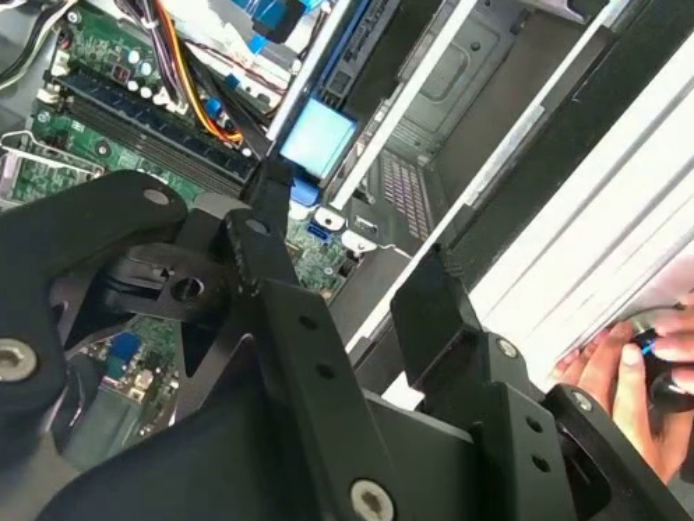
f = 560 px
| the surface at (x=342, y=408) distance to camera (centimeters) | 7.6 |
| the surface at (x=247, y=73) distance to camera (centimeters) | 30.5 |
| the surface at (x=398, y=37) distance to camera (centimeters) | 20.7 |
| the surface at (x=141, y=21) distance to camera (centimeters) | 28.2 |
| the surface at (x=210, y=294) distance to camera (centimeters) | 10.7 |
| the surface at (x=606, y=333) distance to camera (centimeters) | 44.6 |
